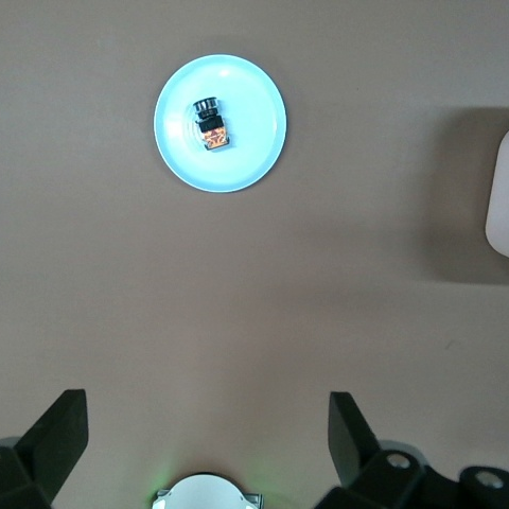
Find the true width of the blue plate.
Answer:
Around 18.5 centimeters, I'd say.
